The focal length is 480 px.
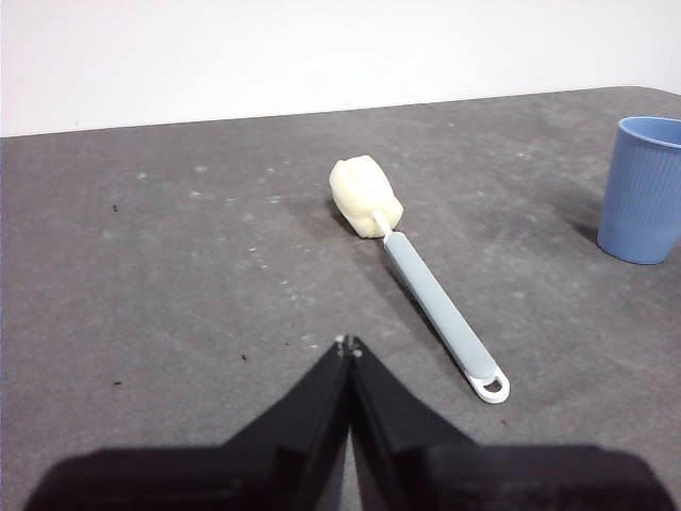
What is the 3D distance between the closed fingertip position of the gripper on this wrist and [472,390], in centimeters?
18.0

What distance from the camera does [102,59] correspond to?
64.9 cm

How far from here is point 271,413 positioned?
0.090 m

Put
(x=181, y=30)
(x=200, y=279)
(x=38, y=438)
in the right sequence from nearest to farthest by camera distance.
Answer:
(x=38, y=438) → (x=200, y=279) → (x=181, y=30)

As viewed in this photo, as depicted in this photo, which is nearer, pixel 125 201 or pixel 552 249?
pixel 552 249

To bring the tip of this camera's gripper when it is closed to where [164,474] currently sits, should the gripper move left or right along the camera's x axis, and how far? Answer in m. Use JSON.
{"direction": "left", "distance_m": 0.020}

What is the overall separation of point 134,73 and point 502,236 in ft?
1.786

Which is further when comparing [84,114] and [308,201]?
[84,114]

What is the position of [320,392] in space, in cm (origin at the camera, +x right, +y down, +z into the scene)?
(-0.6, 2.8, 9.8)

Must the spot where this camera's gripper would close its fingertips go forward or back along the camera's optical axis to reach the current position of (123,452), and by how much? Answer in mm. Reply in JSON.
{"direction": "back", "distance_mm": 76}

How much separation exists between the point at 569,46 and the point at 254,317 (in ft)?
2.882

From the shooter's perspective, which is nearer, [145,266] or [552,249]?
[145,266]

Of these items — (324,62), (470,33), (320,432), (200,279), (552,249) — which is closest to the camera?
(320,432)

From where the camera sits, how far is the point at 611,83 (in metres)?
1.012

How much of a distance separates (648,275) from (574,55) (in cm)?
69.5

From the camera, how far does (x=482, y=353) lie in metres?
0.294

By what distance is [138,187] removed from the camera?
520 mm

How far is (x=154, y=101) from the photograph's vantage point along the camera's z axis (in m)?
0.699

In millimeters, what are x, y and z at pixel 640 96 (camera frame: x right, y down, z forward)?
(575, -316, 957)

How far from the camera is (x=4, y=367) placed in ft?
0.955

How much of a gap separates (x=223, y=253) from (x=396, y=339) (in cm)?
17.3

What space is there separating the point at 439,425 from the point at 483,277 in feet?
1.061

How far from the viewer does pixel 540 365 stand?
12.13 inches

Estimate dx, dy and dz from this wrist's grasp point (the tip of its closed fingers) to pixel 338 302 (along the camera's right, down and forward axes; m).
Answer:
(-0.007, 0.008, 0.225)

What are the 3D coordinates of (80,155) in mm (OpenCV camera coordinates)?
(-327, -123, 593)

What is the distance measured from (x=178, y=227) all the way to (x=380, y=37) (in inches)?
19.93

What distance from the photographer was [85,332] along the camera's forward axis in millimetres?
319
